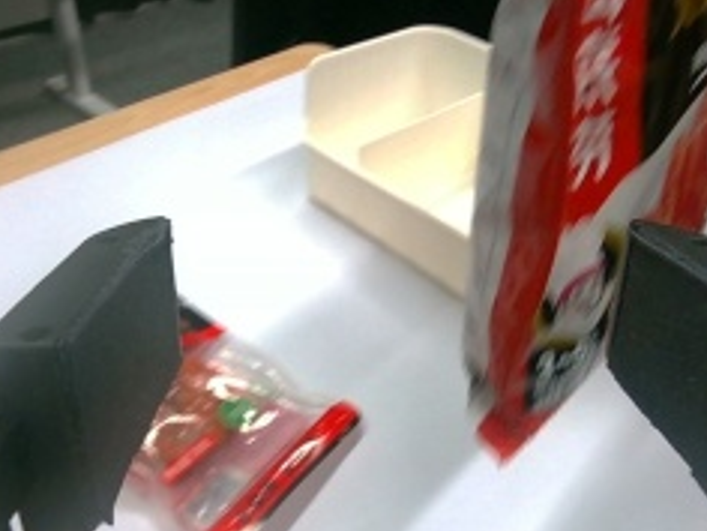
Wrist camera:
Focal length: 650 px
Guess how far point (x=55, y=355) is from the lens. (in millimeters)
71 mm
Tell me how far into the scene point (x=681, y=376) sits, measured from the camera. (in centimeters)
8.7 cm
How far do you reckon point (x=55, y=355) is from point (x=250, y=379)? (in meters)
0.251 m
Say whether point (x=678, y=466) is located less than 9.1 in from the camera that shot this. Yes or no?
no
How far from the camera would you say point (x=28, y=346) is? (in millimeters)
71 mm
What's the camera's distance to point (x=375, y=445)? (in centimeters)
30.8 cm
